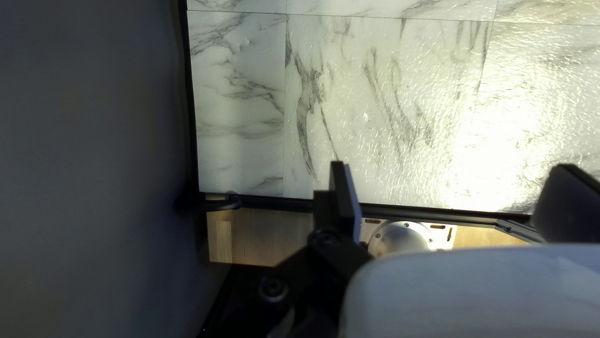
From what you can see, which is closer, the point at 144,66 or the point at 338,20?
the point at 144,66

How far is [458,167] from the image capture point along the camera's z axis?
1.898 feet

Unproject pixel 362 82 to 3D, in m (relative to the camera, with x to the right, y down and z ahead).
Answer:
(0.098, -0.152, 0.542)

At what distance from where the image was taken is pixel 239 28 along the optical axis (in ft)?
1.732

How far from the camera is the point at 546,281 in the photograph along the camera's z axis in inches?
2.72

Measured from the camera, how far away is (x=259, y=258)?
688 millimetres

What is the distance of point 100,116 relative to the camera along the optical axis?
1.305 ft

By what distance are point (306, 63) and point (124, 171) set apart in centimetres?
31.3

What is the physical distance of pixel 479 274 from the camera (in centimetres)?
7.1

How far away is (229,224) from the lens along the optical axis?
665 mm

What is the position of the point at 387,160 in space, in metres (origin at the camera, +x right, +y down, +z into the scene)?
(0.149, -0.029, 0.584)

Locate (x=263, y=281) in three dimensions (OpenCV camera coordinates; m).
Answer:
(-0.011, 0.029, 0.093)

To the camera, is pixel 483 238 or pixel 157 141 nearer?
pixel 157 141

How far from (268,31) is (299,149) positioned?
196 millimetres

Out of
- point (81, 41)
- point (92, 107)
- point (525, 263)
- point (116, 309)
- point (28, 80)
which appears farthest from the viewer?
point (116, 309)

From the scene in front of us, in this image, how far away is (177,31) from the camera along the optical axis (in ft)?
1.757

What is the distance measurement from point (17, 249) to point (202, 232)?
1.391ft

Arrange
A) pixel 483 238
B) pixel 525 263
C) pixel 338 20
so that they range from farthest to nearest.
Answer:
1. pixel 483 238
2. pixel 338 20
3. pixel 525 263

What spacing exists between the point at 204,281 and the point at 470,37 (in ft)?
2.324

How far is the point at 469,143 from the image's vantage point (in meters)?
0.562

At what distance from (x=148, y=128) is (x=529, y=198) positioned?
0.637m

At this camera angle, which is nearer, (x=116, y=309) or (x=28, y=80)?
(x=28, y=80)
